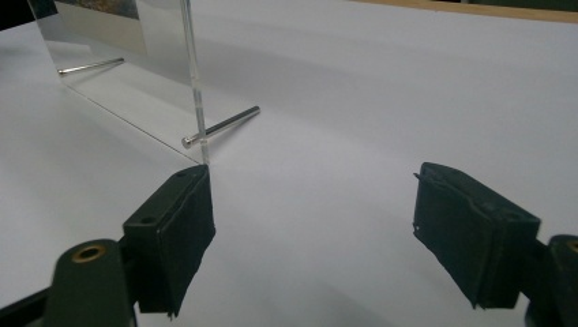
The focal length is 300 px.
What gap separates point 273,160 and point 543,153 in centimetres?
16.5

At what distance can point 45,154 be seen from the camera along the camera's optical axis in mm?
230

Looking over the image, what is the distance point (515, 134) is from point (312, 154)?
0.434 feet

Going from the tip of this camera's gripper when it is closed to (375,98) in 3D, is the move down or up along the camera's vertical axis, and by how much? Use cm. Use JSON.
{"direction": "up", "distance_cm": 5.8}

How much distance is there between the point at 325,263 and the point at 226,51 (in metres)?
0.274

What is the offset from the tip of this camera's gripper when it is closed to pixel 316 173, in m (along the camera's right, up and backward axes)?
(0.009, 0.000, -0.074)

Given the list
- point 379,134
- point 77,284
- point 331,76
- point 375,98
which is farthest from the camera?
point 331,76

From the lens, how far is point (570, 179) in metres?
0.161

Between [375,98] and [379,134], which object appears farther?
[375,98]

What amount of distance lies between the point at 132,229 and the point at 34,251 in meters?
0.155

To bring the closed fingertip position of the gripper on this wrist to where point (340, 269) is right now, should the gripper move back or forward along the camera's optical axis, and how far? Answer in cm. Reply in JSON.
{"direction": "forward", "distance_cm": 2.9}

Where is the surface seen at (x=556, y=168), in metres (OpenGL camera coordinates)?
(0.153, -0.003, -0.168)

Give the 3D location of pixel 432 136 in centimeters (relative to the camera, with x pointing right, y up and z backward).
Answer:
(9.7, 1.8, -19.8)

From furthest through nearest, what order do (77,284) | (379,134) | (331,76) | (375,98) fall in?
(331,76) → (375,98) → (379,134) → (77,284)

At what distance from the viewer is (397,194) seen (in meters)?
0.169

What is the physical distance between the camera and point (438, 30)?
31.6cm

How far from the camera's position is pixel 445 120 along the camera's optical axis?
209 mm

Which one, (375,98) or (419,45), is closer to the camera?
(375,98)

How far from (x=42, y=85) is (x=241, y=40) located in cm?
22.2

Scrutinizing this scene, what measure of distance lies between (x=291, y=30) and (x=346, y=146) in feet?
0.727

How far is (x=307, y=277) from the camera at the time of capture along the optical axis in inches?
5.53

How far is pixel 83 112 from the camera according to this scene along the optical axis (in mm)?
270

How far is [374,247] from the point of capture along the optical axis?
5.81 inches

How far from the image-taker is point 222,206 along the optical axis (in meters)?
0.176

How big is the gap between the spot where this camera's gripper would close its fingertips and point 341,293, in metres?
0.058

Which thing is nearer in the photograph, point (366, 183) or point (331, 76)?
point (366, 183)

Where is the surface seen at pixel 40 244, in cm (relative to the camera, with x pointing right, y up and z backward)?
(-14.3, -4.7, -16.9)
